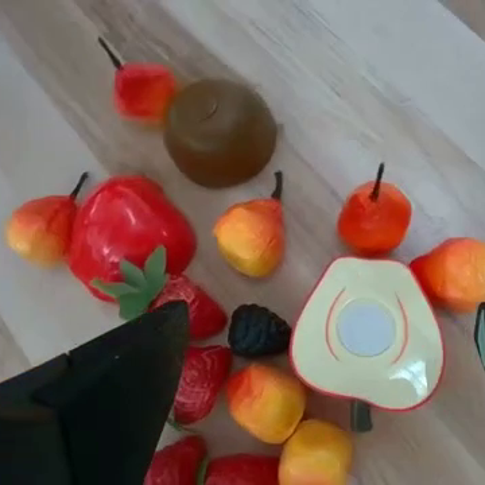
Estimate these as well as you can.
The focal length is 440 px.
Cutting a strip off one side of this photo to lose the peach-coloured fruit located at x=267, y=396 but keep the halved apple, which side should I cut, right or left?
left
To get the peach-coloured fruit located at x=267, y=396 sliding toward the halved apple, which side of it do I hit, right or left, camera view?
left
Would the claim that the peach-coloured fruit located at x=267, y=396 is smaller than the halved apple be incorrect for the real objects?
no
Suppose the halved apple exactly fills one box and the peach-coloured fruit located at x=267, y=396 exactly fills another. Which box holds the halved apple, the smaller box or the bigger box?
the bigger box
